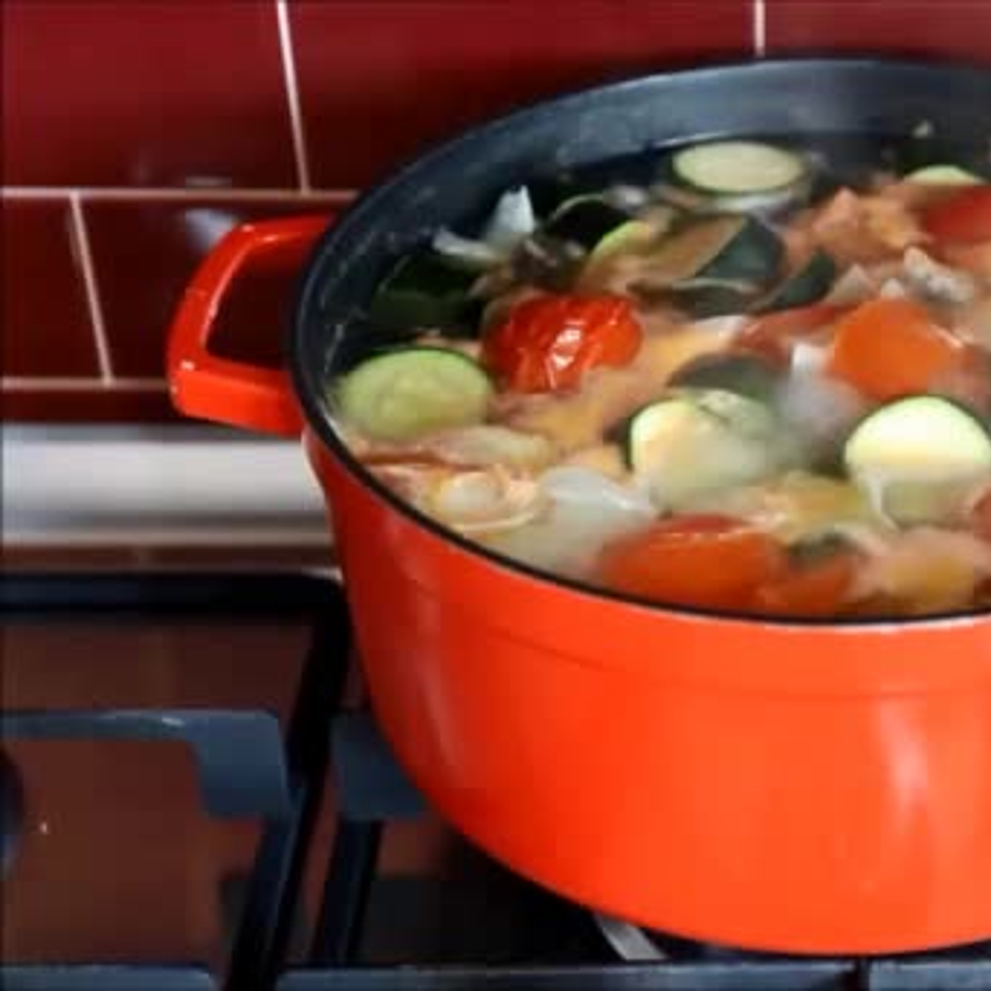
The Euclidean distance from the green zucchini @ column 702, row 444 to the red cooking pot @ column 830, row 708 measures 5.0 inches.
The Euclidean distance from the point at column 395, row 212 to the zucchini slice @ column 412, row 392 measures 2.3 inches.
The Euclidean distance from the point at column 30, row 149 to the point at column 751, row 94 measures 8.8 inches.
The scene depth at the zucchini slice @ column 412, row 392 is 37.4 inches.
Comparing how far the red cooking pot @ column 830, row 708 and the point at column 751, row 94 are from the camera, the nearer is the red cooking pot @ column 830, row 708.
Seen from the camera, of the point at column 508, row 592 and the point at column 30, row 149 the further one is the point at column 30, row 149.
